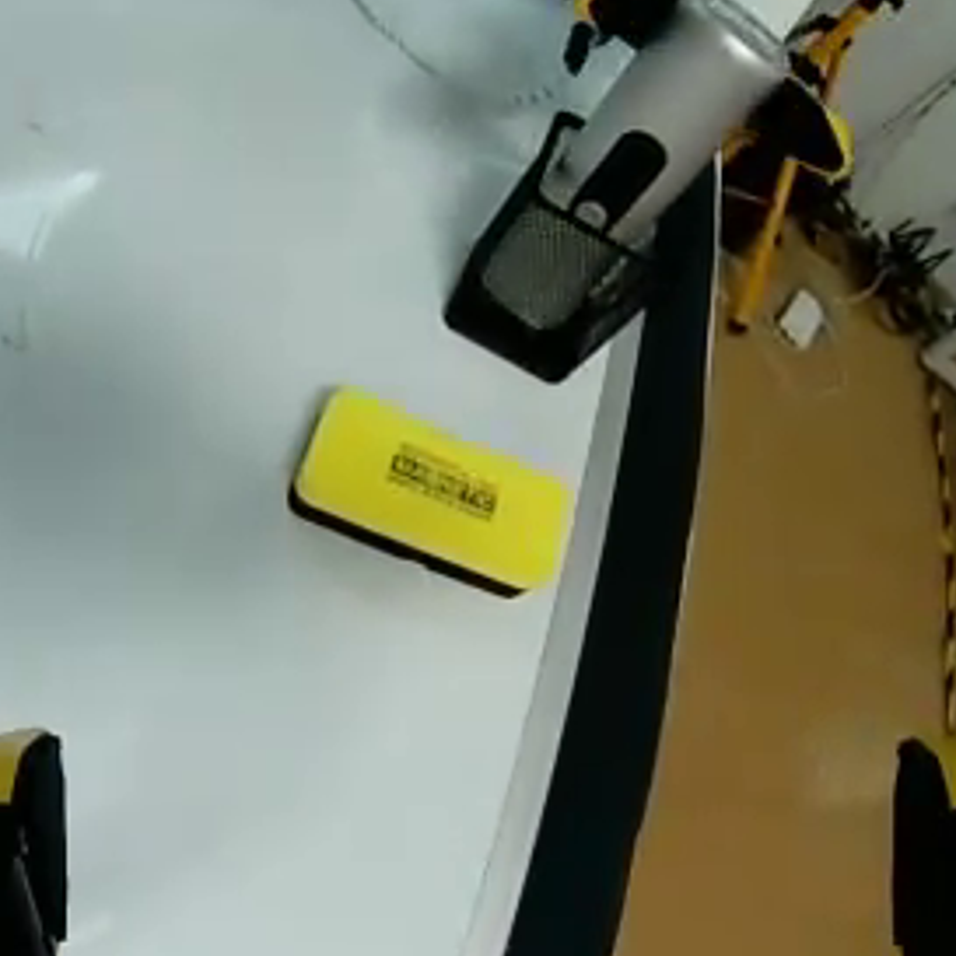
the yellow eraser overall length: 111 mm
